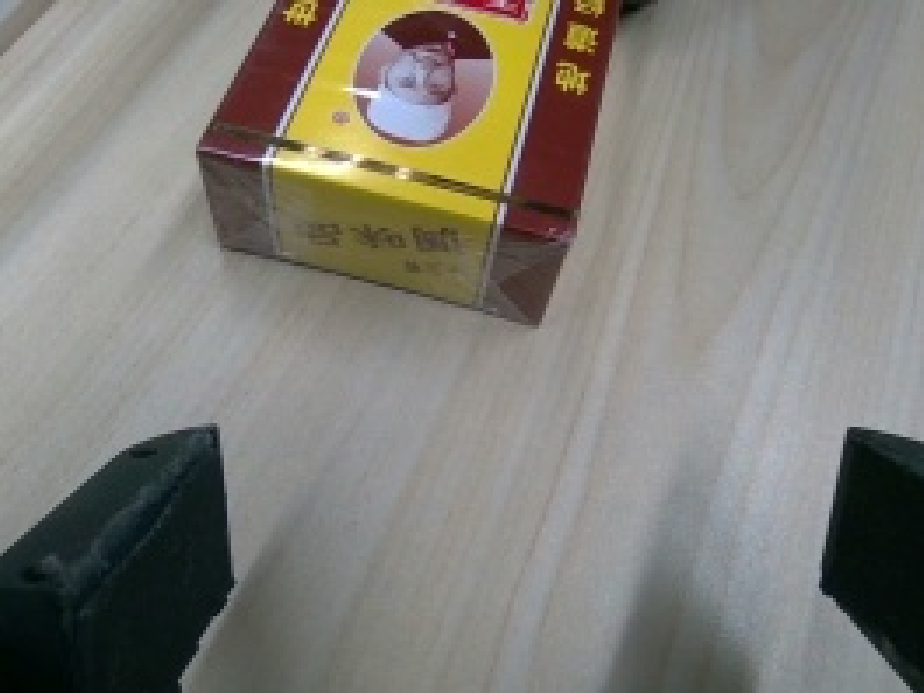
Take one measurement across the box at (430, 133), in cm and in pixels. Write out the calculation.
Actual size ≈ 5.7 cm
Edges: (228, 94), (585, 164)
Size in the image = sqrt((585 - 228)^2 + (164 - 94)^2) = 364 px
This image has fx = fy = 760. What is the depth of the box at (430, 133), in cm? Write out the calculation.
Distance from the camera = focal length * actual size / size in the image = 760 * 5.7 / 364 = 11.9 cm
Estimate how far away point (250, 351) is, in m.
0.127
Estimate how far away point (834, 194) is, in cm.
15.9
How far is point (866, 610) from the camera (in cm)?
8.8
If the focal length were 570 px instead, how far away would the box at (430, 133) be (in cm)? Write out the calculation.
Distance from the camera = focal length * actual size / size in the image = 570 * 5.7 / 364 = 8.9 cm
